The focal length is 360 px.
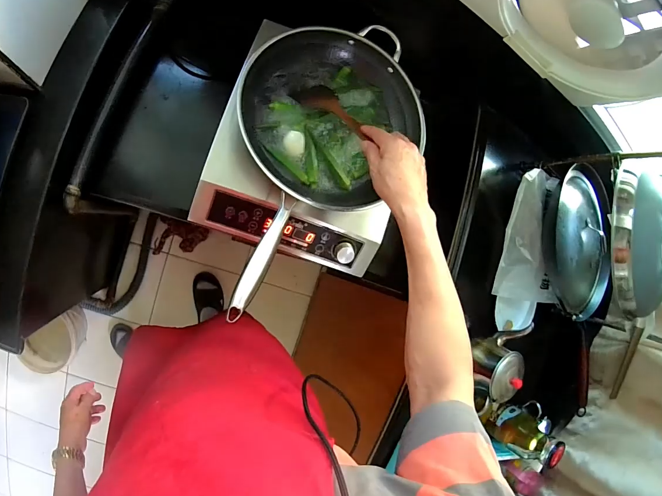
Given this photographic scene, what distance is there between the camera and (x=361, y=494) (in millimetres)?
221

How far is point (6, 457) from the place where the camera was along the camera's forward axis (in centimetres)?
93.9

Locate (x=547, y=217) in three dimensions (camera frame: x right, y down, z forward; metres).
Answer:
(0.485, -0.081, 0.692)

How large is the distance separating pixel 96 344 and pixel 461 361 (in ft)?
4.233

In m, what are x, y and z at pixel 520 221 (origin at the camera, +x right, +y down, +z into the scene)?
(0.430, -0.071, 0.730)

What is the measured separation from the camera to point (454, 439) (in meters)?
0.274

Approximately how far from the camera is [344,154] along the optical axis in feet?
2.079

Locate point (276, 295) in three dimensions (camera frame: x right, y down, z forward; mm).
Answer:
(-201, 173, 1304)

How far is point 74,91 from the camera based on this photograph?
1.478 ft

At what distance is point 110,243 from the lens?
1110 millimetres

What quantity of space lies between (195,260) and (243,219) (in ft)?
2.528

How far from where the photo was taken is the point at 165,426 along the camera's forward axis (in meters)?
0.301

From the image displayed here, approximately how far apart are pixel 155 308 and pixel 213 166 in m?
0.881

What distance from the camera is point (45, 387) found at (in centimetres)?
105.8

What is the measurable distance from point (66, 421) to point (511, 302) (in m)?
0.950

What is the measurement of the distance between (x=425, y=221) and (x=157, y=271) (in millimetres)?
1122

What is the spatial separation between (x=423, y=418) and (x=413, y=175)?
287mm

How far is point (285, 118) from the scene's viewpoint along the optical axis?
58.5 centimetres
